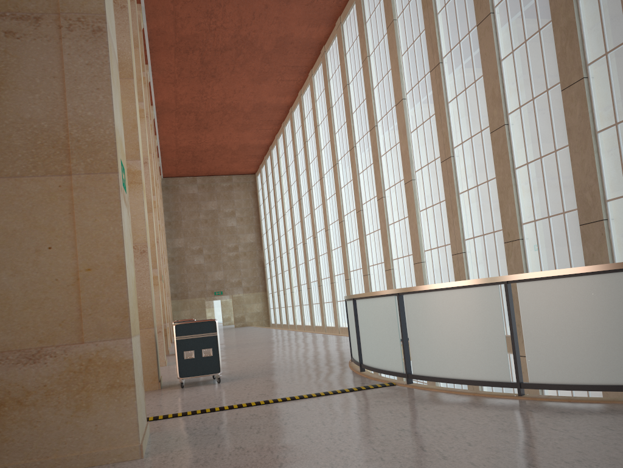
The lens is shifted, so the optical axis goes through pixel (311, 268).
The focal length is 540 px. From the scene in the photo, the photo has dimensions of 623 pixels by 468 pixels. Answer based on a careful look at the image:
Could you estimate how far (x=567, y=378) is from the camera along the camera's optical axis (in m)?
7.32

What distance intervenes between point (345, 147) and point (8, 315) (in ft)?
86.8

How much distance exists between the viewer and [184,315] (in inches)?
2328

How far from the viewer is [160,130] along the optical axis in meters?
44.7

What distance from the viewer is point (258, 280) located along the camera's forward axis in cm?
6144

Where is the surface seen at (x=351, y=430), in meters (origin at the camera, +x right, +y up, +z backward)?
(0.51, -2.04, -6.84)

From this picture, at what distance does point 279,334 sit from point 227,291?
2783 centimetres

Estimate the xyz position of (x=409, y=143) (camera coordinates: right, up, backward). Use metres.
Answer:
(4.17, 5.33, -22.83)

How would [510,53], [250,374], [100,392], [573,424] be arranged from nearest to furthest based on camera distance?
[573,424], [100,392], [250,374], [510,53]

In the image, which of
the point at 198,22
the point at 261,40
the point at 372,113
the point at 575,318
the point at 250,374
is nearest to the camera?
the point at 575,318

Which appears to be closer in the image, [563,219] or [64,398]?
[64,398]

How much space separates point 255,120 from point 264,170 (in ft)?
40.0

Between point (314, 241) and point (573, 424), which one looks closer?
point (573, 424)

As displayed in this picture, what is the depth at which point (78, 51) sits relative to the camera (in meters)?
6.77

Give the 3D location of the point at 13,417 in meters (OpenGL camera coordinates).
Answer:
(-3.46, -1.71, -6.24)

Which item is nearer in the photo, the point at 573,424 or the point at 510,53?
the point at 573,424

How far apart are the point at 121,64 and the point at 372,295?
8559 mm

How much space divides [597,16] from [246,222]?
51.0 metres

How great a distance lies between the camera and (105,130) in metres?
6.77

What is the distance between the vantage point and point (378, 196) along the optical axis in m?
26.4

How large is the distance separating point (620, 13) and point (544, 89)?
2782 mm

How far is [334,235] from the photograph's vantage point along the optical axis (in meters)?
34.7

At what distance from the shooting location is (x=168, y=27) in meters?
29.1
